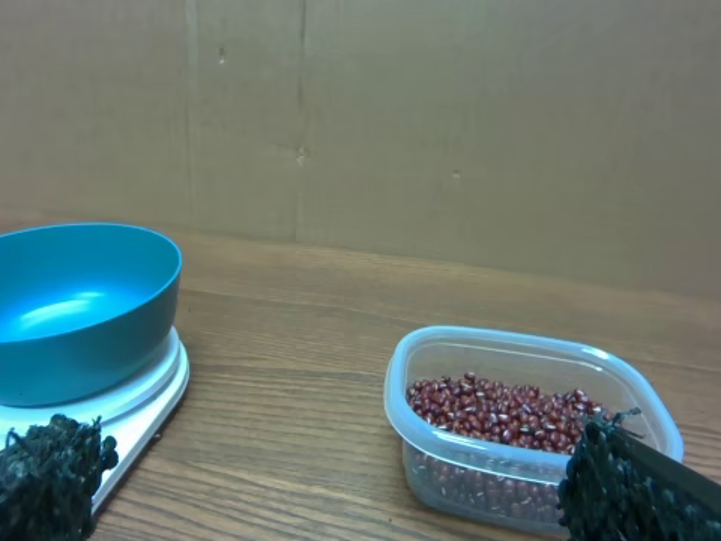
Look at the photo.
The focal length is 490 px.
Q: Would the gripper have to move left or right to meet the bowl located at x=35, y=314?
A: Left.
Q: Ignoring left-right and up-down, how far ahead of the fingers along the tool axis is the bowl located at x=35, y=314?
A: Approx. 25.2 centimeters.
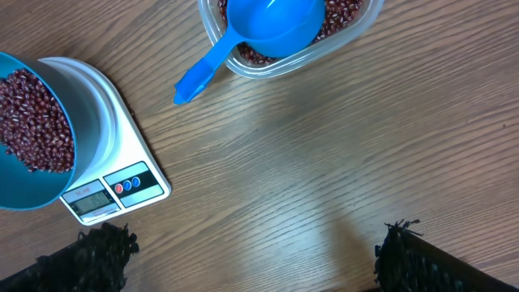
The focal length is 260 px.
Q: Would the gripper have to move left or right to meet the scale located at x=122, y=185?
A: Left.
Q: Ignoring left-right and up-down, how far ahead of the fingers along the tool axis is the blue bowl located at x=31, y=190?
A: Approx. 18.0 centimeters.
